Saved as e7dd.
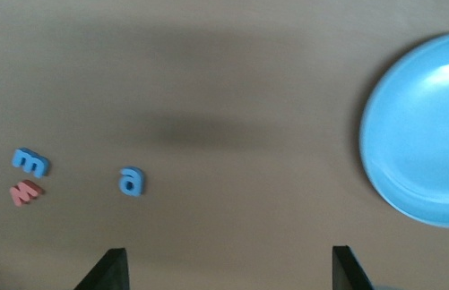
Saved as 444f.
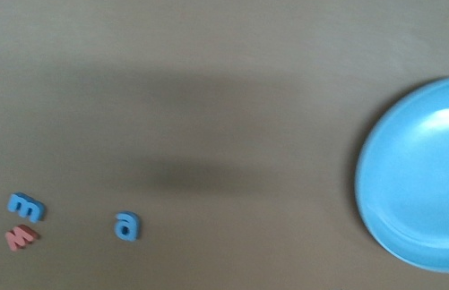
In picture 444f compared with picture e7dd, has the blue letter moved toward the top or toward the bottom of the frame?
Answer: toward the bottom
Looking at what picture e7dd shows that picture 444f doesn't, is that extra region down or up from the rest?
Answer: down
